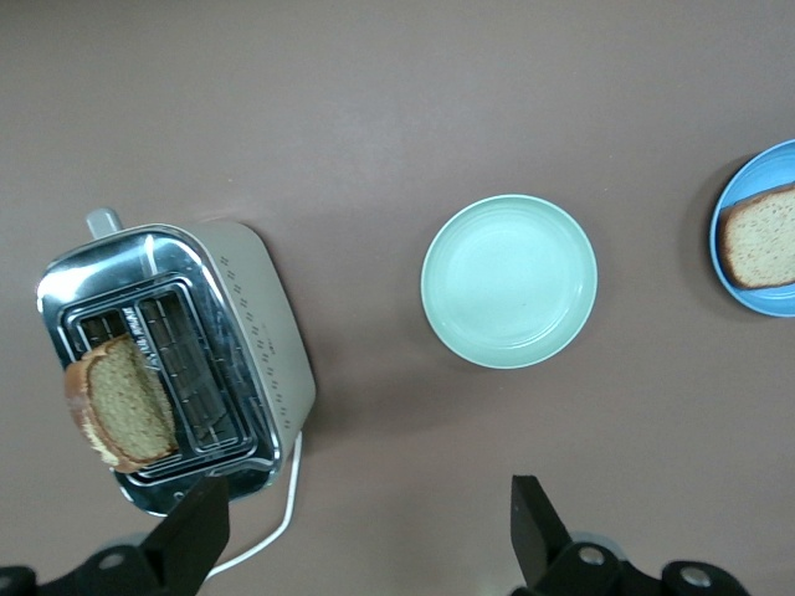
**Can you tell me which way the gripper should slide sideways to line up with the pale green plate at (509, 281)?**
right

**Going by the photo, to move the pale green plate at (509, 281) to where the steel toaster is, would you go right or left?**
left

